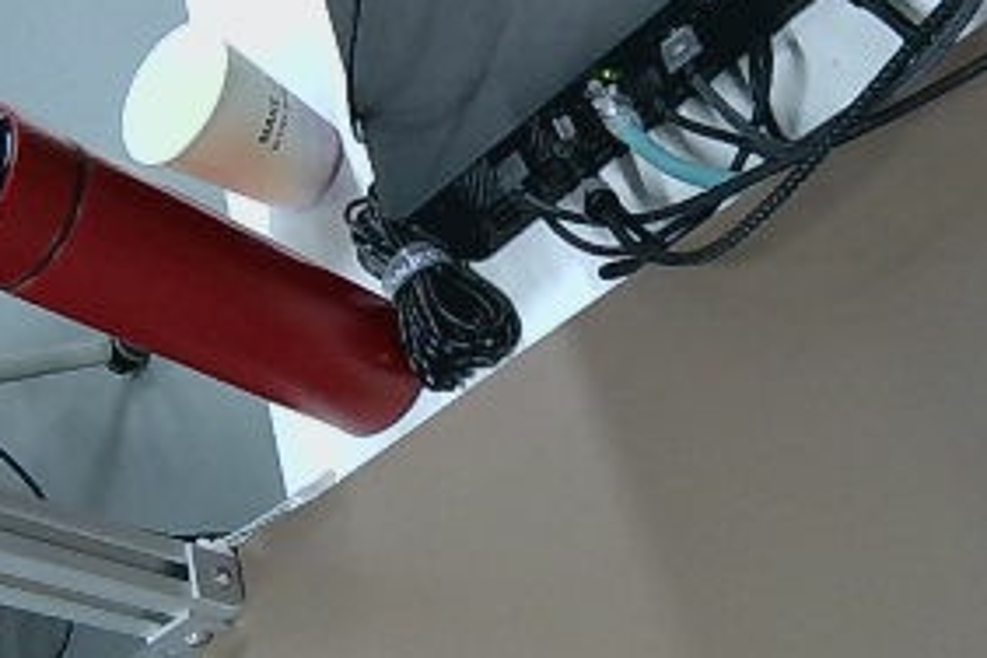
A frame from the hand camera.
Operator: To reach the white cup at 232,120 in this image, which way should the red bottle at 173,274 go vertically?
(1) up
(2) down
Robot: (1) up
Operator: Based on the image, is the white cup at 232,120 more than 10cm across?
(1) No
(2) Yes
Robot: (1) No
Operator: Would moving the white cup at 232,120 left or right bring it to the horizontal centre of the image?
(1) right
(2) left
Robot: (1) right
